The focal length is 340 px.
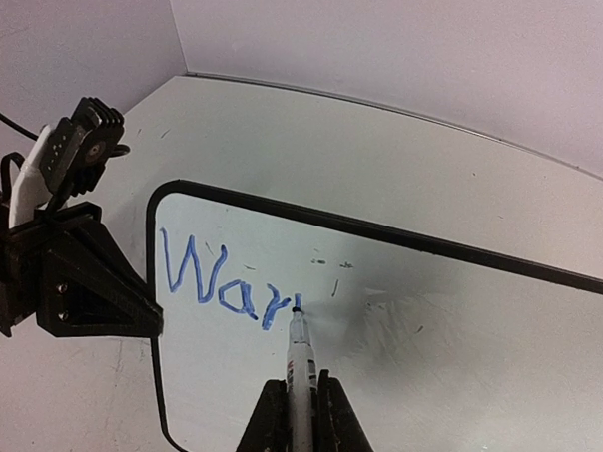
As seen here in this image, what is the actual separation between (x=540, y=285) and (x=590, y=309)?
0.110 ft

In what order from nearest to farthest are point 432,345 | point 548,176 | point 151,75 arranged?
point 432,345
point 548,176
point 151,75

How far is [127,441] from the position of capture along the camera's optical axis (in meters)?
0.24

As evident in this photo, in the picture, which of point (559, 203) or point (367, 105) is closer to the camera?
point (559, 203)

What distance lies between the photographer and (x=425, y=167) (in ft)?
1.46

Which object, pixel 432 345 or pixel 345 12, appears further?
pixel 345 12

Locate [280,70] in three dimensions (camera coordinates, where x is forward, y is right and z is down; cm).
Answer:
(63.1, -4.2, -30.6)

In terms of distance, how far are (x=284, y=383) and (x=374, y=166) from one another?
397 mm

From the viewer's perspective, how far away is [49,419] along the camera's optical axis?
0.25 m

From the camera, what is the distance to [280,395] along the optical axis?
83 millimetres

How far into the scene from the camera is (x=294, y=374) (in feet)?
0.32

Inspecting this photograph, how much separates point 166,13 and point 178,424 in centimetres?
75.8

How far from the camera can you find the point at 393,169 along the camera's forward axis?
44.5 centimetres

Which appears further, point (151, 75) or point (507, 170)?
point (151, 75)

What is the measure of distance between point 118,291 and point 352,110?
0.47 metres

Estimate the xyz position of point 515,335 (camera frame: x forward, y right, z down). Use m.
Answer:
(0.129, 0.096, 0.049)

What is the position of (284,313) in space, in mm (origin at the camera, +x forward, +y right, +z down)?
(154, -8, 40)

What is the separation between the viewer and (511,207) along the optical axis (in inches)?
15.38

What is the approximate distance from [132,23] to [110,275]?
24.53 inches

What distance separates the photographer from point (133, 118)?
59.2 centimetres

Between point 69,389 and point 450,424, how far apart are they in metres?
0.35

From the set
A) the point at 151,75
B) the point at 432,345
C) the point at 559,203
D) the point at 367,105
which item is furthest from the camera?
the point at 151,75

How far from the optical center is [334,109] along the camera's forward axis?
54.9 centimetres
